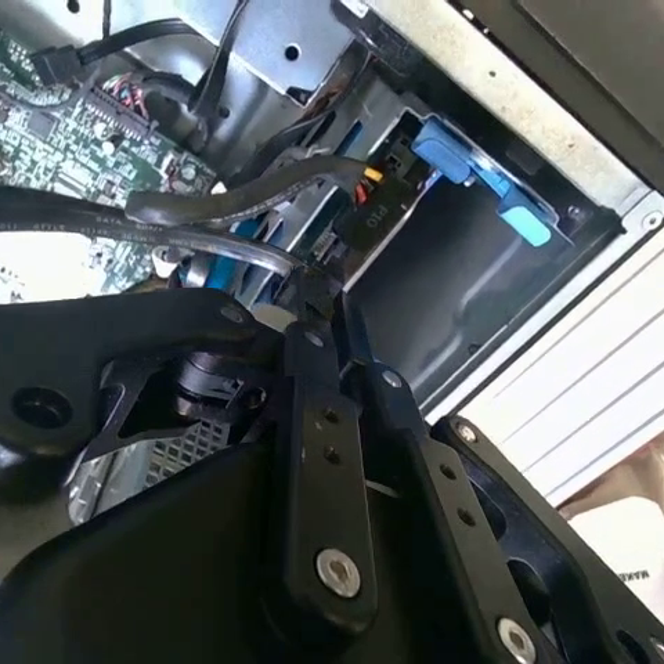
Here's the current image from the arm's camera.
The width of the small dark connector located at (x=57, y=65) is 1.9 centimeters.
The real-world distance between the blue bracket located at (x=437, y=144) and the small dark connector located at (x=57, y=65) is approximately 17.7 centimeters.
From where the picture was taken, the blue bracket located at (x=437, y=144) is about 14.2 centimeters away.
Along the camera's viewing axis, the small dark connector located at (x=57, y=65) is 23.1 centimeters out.
